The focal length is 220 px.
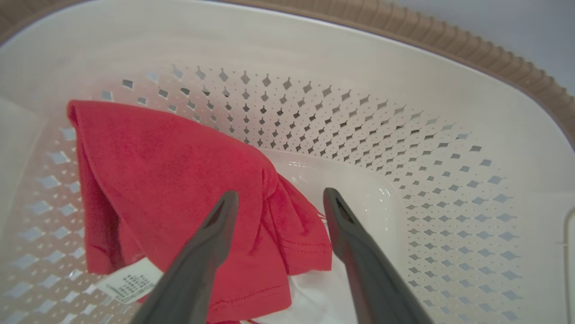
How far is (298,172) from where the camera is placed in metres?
0.182

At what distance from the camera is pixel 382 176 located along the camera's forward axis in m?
0.178

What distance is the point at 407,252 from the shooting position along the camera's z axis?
0.168 m

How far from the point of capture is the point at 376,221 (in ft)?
0.595

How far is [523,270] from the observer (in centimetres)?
10.5

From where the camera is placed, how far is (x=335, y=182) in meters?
0.183

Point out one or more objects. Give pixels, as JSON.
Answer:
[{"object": "clothes", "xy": [171, 171]}]

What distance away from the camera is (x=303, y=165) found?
0.182 metres
